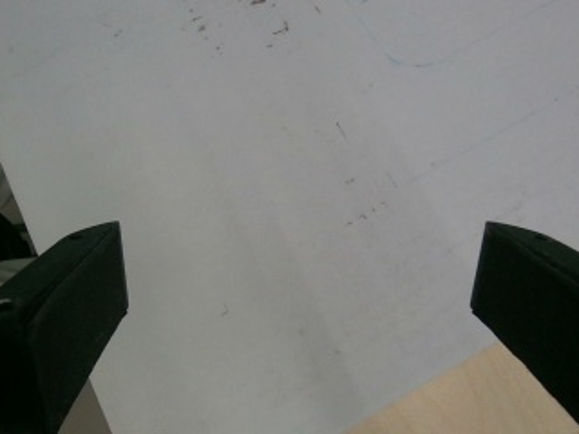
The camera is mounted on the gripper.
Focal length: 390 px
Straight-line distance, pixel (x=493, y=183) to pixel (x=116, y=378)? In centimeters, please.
29.8 centimetres
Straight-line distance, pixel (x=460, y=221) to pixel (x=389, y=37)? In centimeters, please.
15.7 centimetres
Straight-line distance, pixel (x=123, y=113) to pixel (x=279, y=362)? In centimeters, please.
21.7 centimetres
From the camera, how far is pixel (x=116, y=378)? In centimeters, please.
25.3 centimetres
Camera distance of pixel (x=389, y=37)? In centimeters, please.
32.1 centimetres
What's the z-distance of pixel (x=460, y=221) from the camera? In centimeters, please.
29.0 centimetres
